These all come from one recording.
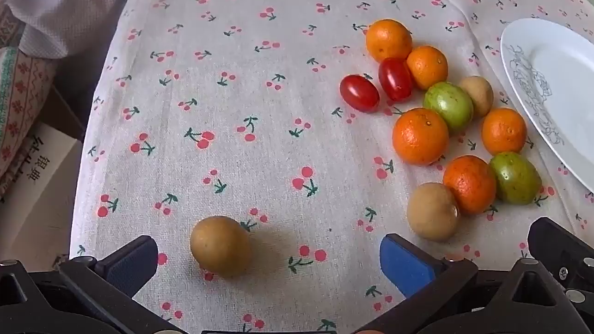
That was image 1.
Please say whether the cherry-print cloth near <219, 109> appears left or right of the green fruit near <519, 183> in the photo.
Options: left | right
left
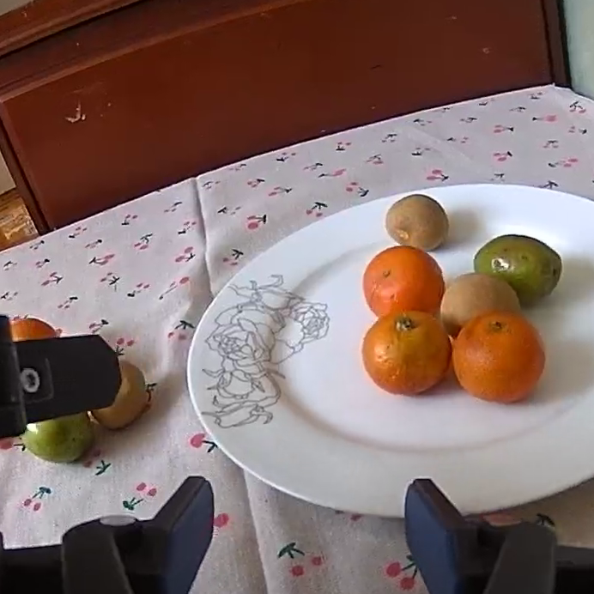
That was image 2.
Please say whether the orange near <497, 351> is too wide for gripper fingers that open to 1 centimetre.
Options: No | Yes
Yes
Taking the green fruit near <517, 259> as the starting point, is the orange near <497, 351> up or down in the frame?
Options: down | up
down
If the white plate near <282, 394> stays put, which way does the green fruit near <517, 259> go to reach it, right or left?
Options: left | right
left
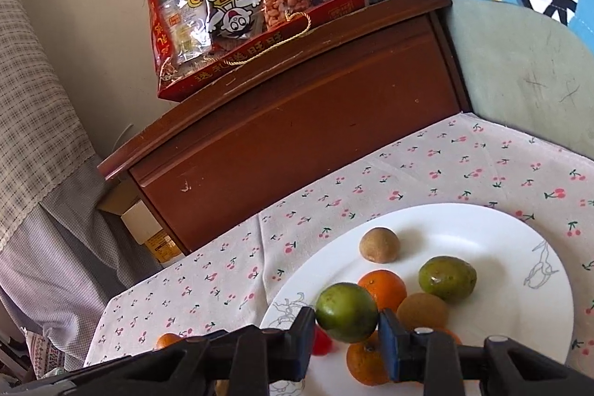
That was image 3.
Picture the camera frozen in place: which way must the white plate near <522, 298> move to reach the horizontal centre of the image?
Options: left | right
left
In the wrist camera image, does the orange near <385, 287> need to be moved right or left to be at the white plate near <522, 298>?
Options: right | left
right
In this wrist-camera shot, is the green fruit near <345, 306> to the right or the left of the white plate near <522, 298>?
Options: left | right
left
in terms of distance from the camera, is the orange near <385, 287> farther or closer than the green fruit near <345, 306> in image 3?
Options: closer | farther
farther
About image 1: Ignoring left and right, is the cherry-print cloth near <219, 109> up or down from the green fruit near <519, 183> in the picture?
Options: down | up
up
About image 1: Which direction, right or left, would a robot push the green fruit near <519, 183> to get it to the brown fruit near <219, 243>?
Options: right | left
left
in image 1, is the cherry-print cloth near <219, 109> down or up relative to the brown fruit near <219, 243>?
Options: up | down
up
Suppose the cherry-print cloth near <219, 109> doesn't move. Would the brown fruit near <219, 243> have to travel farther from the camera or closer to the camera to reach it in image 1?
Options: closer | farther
farther
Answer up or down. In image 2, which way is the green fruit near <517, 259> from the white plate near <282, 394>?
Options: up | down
up
